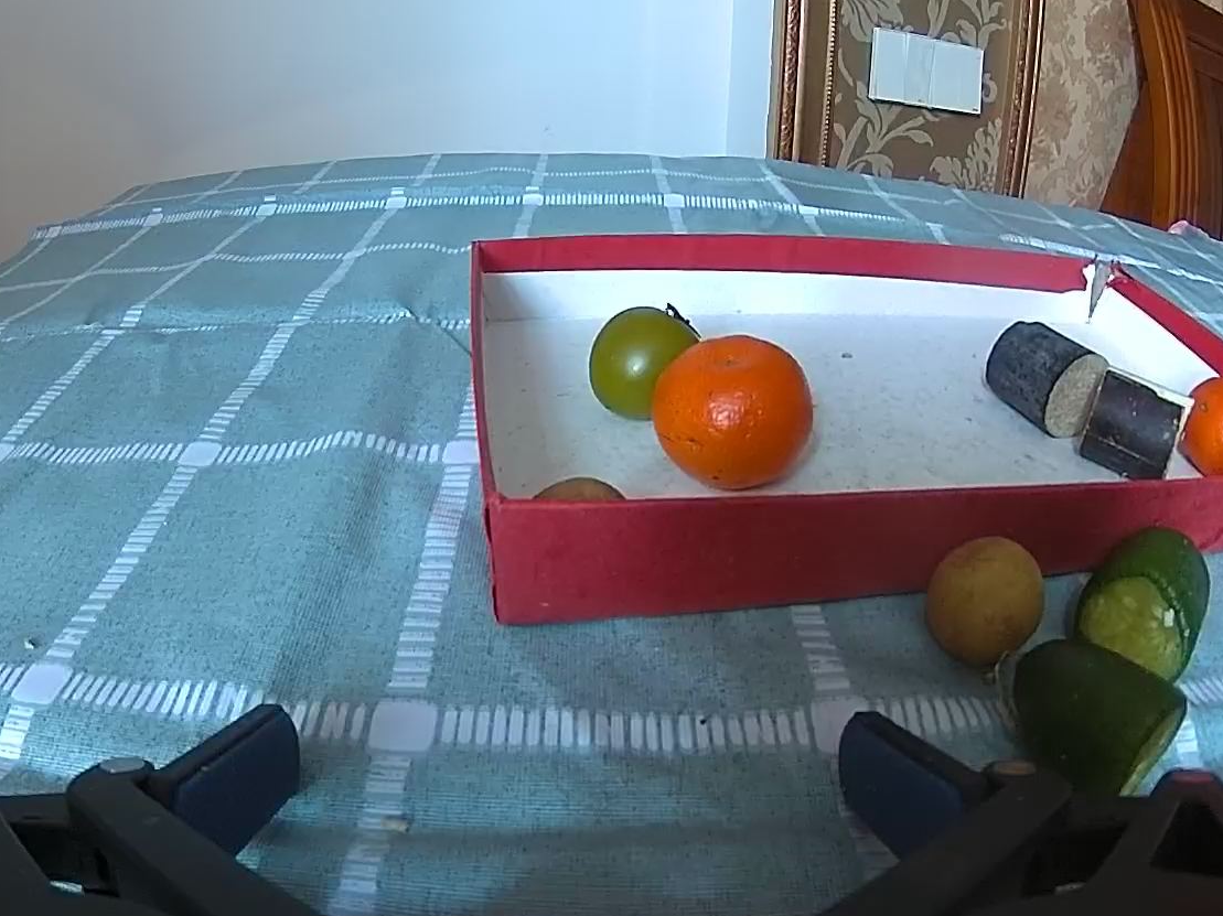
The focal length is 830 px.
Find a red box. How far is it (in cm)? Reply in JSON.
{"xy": [913, 465], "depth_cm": 23.9}
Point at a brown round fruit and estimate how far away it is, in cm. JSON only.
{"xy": [582, 495], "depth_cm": 18.0}
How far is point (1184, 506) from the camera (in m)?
0.184
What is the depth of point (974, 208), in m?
0.570
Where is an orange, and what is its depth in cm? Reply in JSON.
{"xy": [736, 400], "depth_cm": 20.5}
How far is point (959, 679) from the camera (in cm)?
16.8
